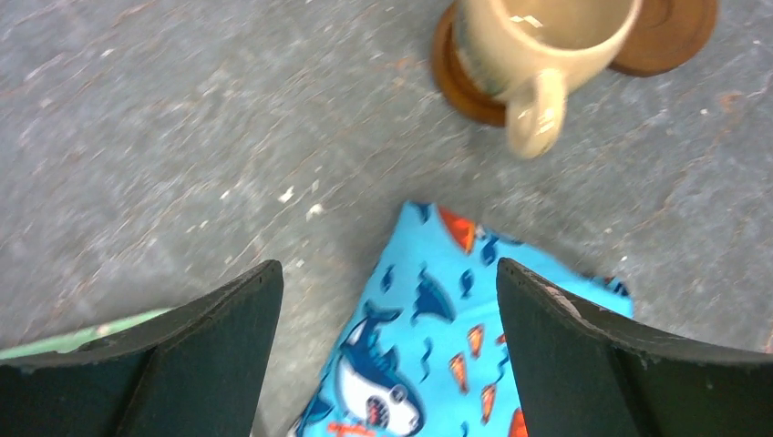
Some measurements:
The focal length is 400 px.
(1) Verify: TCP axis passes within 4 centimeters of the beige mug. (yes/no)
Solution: No
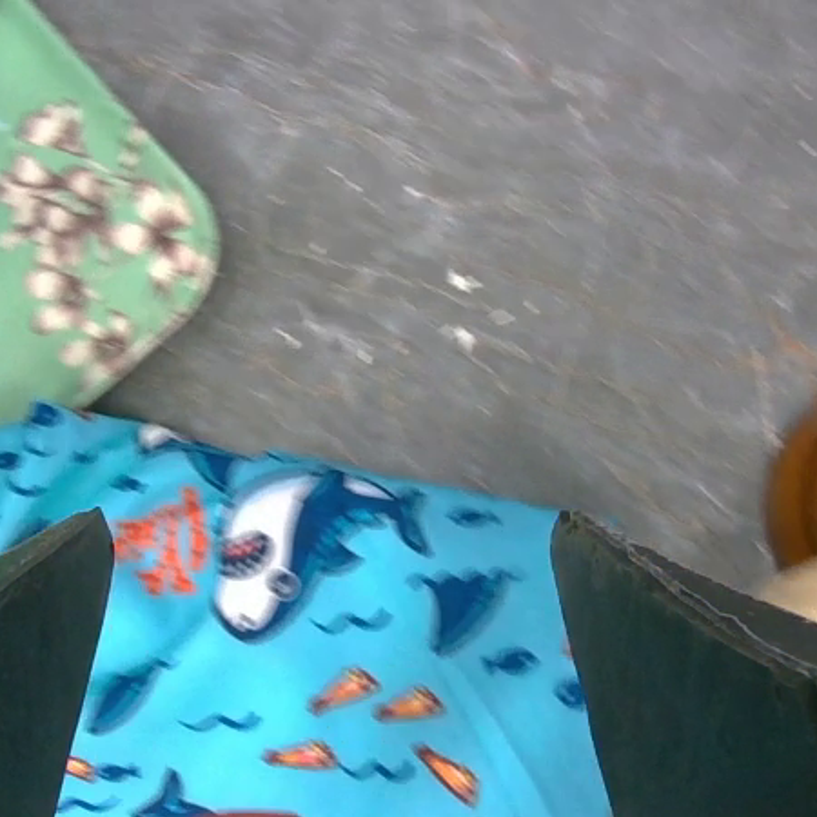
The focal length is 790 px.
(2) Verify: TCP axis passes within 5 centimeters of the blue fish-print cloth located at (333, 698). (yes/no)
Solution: No
